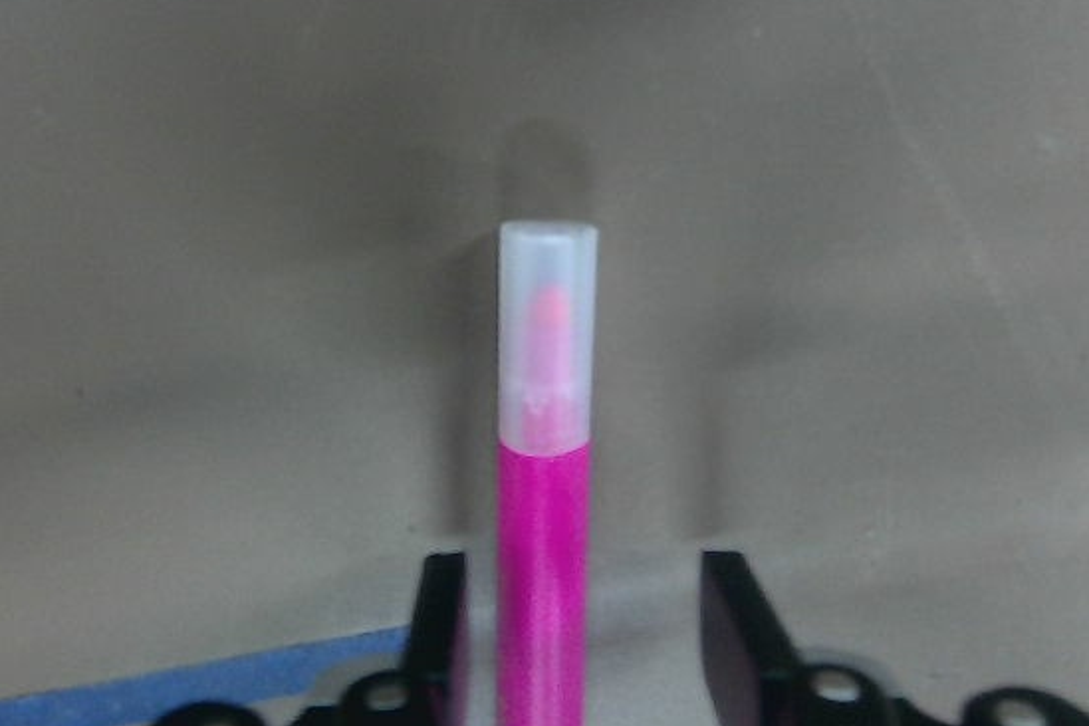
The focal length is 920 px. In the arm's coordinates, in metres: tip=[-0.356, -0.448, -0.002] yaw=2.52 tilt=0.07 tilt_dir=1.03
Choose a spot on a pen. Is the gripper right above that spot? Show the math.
Pen: pixel (548, 256)
Spot straight below the gripper: (582, 605)
Error right in the image ≈ -0.005 m
Error up in the image ≈ 0.062 m
Image right, in the arm's axes = (cos(yaw), sin(yaw)) = (cos(2.52), sin(2.52)) = (-0.813, 0.582)
Image up, in the arm's axes = (-sin(yaw), cos(yaw)) = (-0.582, -0.813)
Move = error right × image right + error up × image up = -0.005 × (-0.813, 0.582) + 0.062 × (-0.582, -0.813) = (-0.032, -0.053) m
Target = tip + move = (-0.356, -0.448) + (-0.032, -0.053) = (-0.388, -0.501) m
Distance to move = √((-0.032)² + (-0.053)²) = 0.062 m
Lined up (within 0.02 m)? 0.062 ≥ 0.02, so no
